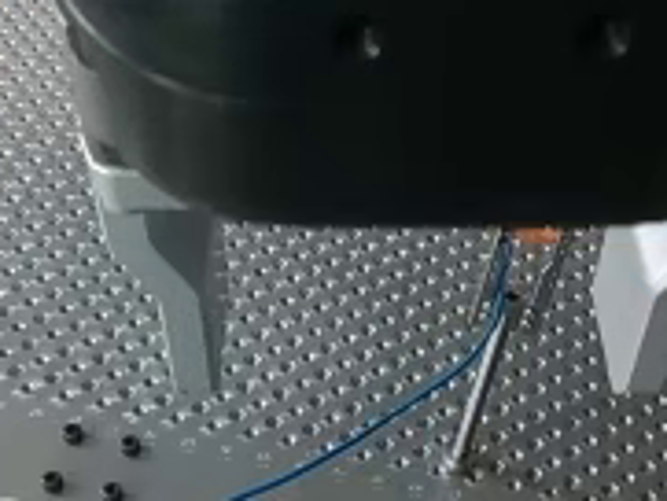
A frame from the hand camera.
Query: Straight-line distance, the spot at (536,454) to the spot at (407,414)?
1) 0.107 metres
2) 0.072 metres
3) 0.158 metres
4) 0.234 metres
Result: 2
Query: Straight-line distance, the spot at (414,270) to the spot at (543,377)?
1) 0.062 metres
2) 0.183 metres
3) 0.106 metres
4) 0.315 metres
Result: 3
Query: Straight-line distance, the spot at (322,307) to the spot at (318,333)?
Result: 0.021 metres
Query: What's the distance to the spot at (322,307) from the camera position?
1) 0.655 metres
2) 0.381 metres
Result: 1
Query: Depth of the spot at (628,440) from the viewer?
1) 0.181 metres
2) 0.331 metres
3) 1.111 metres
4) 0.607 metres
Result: 4
